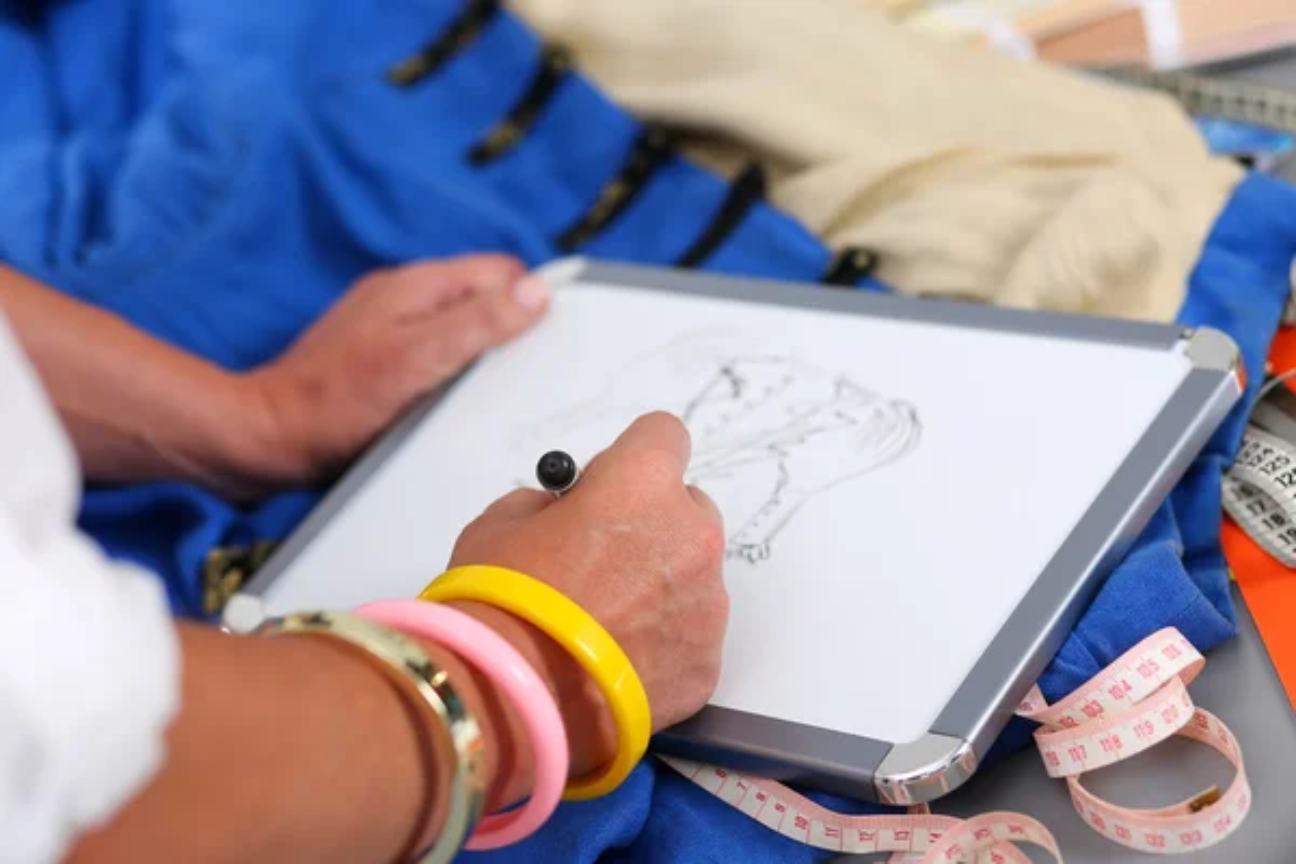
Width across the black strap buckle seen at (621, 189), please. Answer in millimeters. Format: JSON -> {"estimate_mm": 13}
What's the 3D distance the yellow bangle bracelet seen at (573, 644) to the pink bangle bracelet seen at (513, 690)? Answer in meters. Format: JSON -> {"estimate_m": 0.026}
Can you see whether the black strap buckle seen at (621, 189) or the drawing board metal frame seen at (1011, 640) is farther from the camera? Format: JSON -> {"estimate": "black strap buckle"}
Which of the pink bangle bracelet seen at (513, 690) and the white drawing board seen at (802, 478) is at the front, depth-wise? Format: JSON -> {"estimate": "pink bangle bracelet"}
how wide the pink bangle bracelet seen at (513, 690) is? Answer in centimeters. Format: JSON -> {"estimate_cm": 6.7}
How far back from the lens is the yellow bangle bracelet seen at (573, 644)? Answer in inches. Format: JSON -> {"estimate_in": 25.2}
